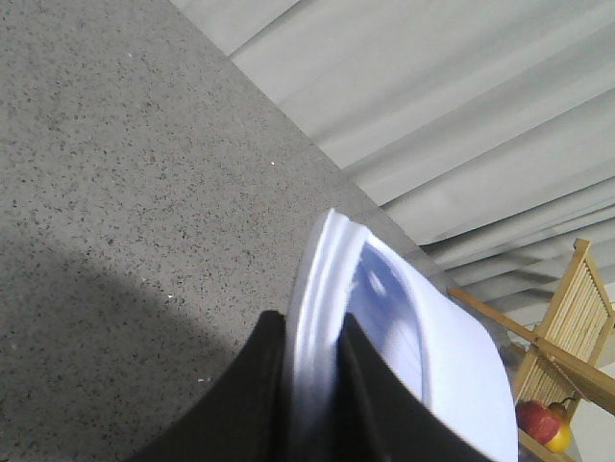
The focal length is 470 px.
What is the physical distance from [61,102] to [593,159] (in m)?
0.75

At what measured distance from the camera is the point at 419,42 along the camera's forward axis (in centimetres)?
57.4

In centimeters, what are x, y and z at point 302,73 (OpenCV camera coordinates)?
(-0.7, -17.0, 58.3)

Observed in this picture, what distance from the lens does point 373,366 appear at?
0.09 metres

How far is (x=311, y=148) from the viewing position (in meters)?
0.66

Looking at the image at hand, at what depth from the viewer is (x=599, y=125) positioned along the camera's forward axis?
0.71m

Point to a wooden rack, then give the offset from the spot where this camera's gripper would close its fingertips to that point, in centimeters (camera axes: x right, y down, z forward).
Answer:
(567, 337), offset (52.9, 22.2, 85.8)

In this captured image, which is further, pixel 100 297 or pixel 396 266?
pixel 100 297

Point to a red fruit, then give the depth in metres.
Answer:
[537, 422], 0.823 metres

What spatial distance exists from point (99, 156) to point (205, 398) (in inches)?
11.72

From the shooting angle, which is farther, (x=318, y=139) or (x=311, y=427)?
(x=318, y=139)

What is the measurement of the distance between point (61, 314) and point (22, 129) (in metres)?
0.12

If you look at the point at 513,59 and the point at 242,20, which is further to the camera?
the point at 513,59

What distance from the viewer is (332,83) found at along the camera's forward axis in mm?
609

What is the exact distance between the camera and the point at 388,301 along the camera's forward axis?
0.570ft

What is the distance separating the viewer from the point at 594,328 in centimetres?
111.6

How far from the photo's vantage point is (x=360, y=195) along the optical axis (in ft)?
2.49

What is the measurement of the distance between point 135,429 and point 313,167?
0.42m

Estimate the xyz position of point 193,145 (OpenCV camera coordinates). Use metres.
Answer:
(-0.104, -0.060, 0.429)
